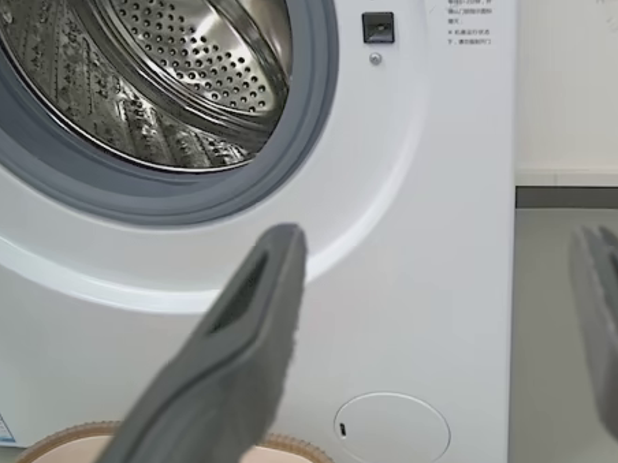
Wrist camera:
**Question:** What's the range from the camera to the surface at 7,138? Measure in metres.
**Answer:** 0.614 metres

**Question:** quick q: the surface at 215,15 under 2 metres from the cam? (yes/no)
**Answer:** Yes

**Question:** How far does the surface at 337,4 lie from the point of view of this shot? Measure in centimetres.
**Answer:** 47.3 centimetres

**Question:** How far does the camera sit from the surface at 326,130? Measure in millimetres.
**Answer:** 528 millimetres

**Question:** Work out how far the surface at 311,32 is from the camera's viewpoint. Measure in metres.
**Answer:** 0.484 metres

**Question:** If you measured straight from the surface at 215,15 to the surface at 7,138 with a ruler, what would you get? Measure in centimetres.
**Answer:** 36.7 centimetres

